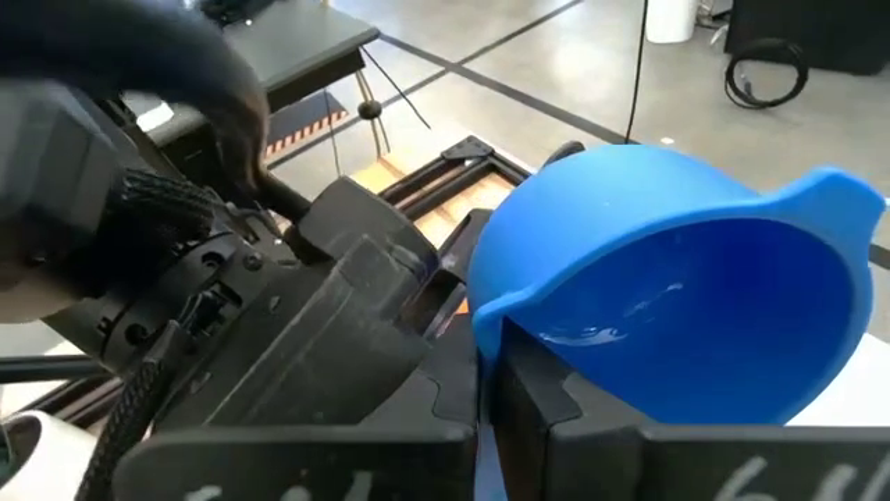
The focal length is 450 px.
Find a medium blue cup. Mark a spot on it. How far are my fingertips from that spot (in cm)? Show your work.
Where the fingertips would meet: pixel (482, 328), depth: about 10.9 cm
Medium blue cup: pixel (684, 280), depth: about 14.1 cm
Forward = object depth - fingertip depth = 14.1 - 10.9 = 3.2 cm
Right of the fingertips: about 6.7 cm
Down from the fingertips: about -1.0 cm
Straight-line distance = sqrt(forward^2 + right^2 + down^2) = sqrt(3.2^2 + 6.7^2 + (-1.0)^2) = 7.5 cm
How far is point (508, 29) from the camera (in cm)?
298.7
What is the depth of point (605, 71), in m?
2.337
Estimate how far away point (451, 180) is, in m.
0.646
